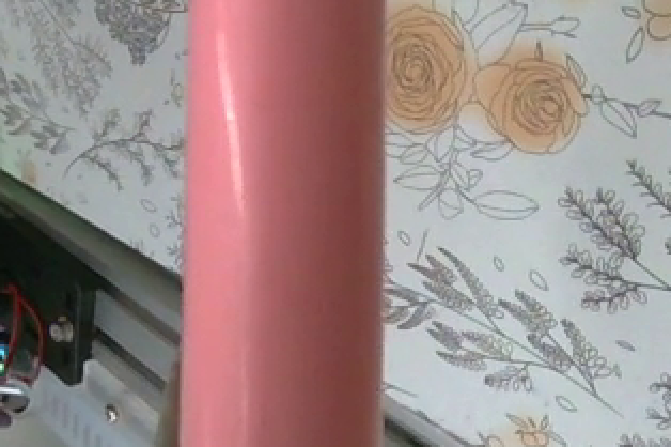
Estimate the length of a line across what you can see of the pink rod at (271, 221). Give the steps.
Real span: about 1.3 cm
Edges: (187, 220), (381, 224)
Span in the image = sqrt((381 - 187)^2 + (224 - 220)^2) = 194 px
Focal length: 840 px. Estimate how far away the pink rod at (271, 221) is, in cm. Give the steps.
Depth = focal length * real span / span in the image = 840 * 1.3 / 194 = 5.6 cm
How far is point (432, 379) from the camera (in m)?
0.28
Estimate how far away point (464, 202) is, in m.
0.26
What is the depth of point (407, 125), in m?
0.27
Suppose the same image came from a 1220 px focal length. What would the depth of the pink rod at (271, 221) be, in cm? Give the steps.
Depth = focal length * real span / span in the image = 1220 * 1.3 / 194 = 8.2 cm
